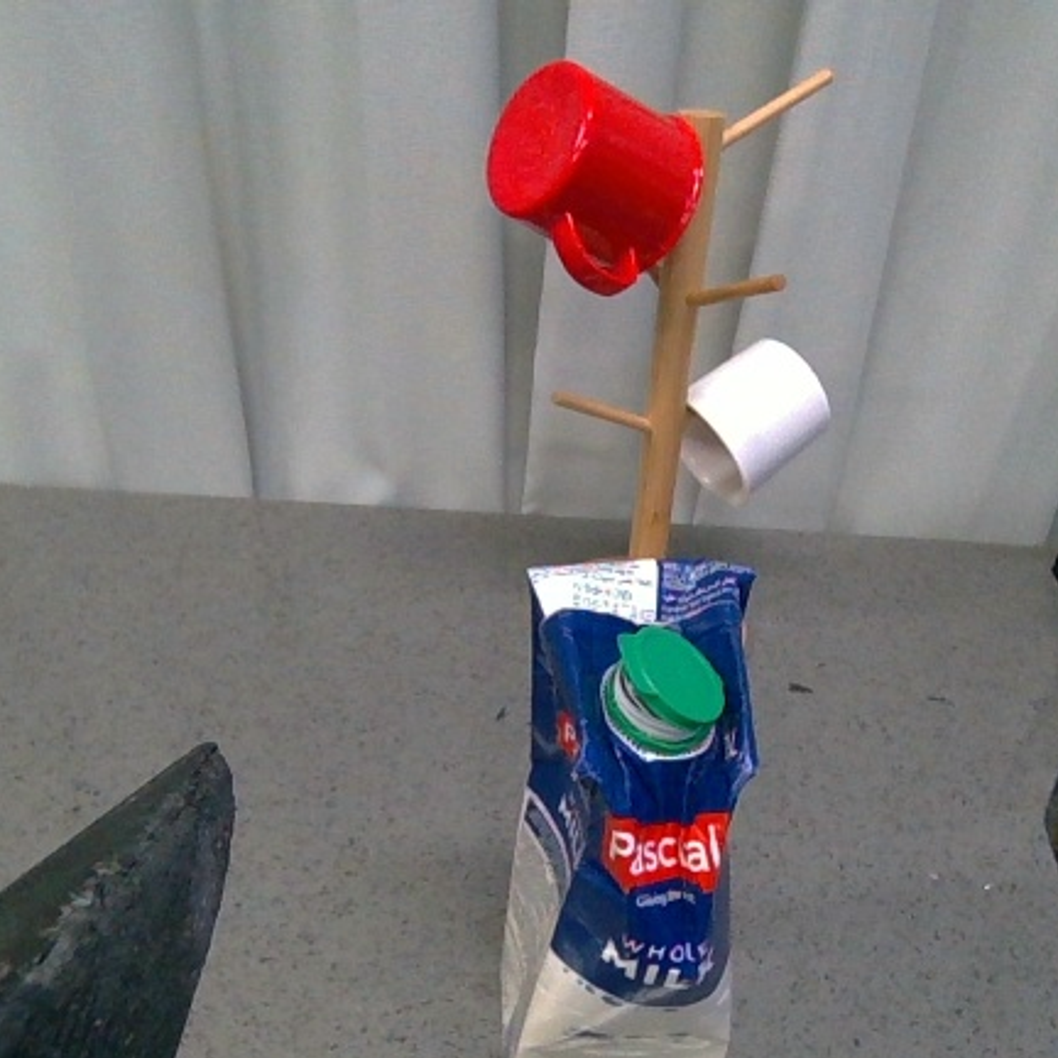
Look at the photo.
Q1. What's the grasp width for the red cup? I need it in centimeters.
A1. 9.4

